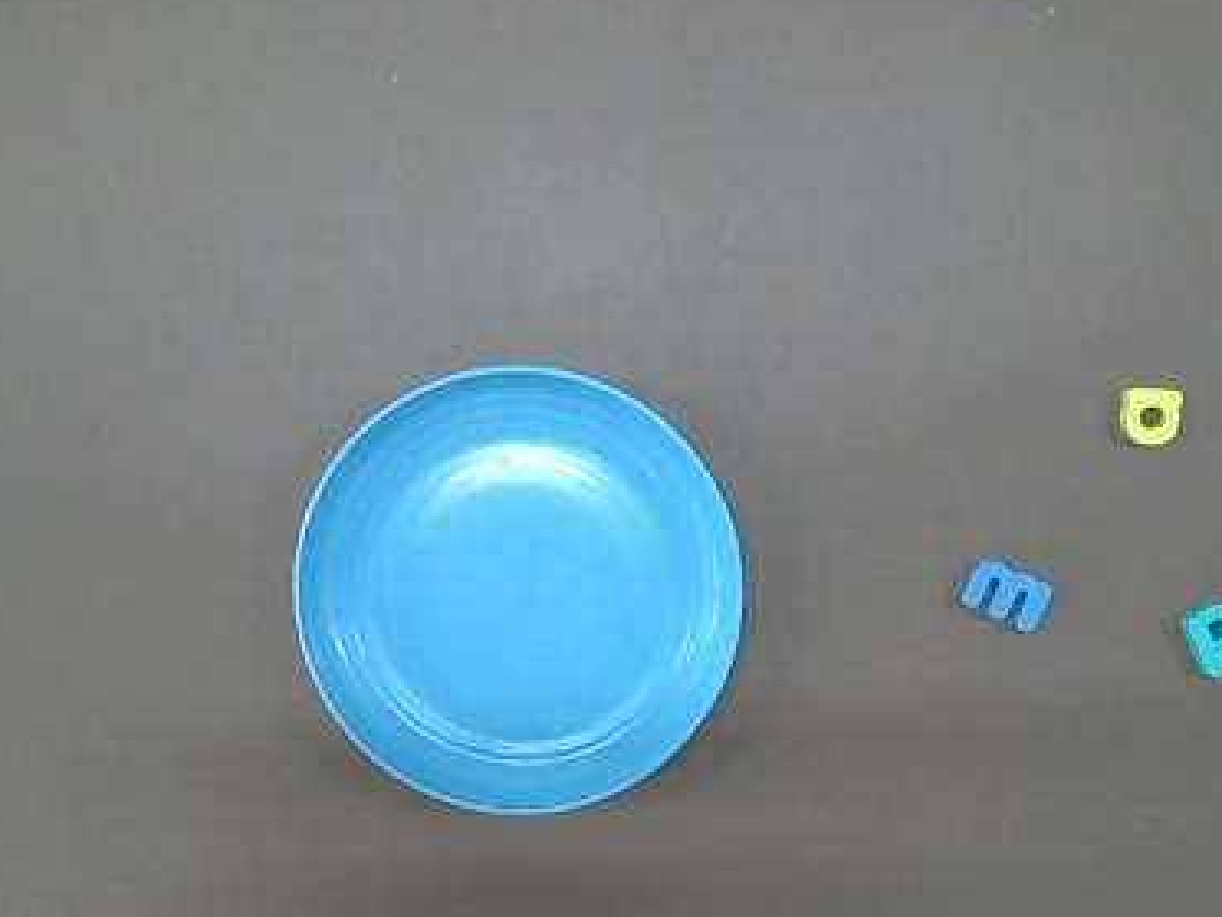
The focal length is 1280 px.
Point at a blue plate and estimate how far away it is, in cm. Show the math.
Location: (514, 566)
Edges: (519, 369), (519, 813)
Size in the image = 813 - 369 = 444 px
True size: about 19.6 cm
Distance = focal length * true size / size in the image = 1280 * 19.6 / 444 = 56.5 cm
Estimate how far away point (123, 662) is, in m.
0.593
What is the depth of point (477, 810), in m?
0.568
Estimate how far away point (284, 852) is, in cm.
60.1
